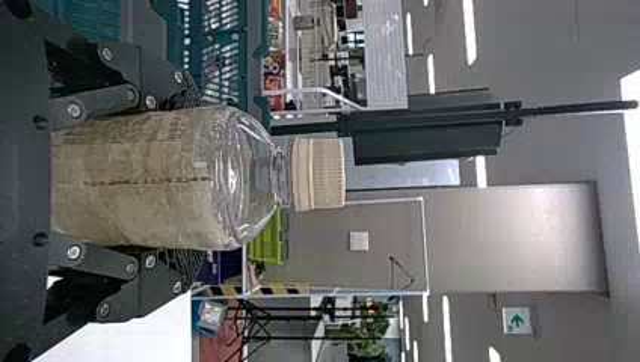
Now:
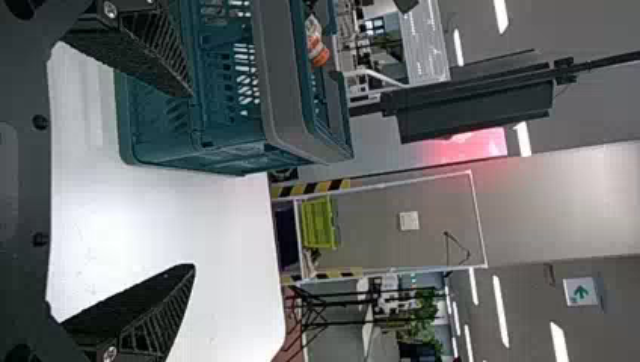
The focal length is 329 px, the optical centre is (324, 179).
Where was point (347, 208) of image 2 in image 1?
[299, 223]
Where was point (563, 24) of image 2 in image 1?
[523, 66]
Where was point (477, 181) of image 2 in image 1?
[428, 209]
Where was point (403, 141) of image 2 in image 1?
[356, 162]
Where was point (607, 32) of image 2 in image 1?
[558, 80]
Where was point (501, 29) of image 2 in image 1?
[470, 61]
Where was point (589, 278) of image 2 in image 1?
[525, 308]
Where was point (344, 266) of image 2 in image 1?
[290, 281]
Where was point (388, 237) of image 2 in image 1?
[337, 256]
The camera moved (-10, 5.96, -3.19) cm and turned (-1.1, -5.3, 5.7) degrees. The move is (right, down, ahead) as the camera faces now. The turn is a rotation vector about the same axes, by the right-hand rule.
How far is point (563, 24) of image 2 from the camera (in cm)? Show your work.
In image 1: (523, 66)
Lens distortion: small
With the camera's turn undone = (523, 66) rotated by (1.1, 5.3, -5.7) degrees = (555, 29)
Shift in x = 555 - 563 = -8 px, too small to triangulate
Depth by eye ≈ 287.9 cm
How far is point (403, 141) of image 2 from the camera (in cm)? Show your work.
In image 1: (356, 162)
Lens distortion: small
With the camera's turn undone = (356, 162) rotated by (1.1, 5.3, -5.7) degrees = (385, 151)
Shift in x = 385 - 403 = -18 px
Pixels from centre = 385 - 324 = 61 px
Depth = (focal length · move right - pixels from centre · move ahead) / shift = (329 · (-10) - 61 · (-3.19)) / (-18) = (-3290 - (-194.59)) / (-18) = -3095.41 / (-18) = 172.0 cm
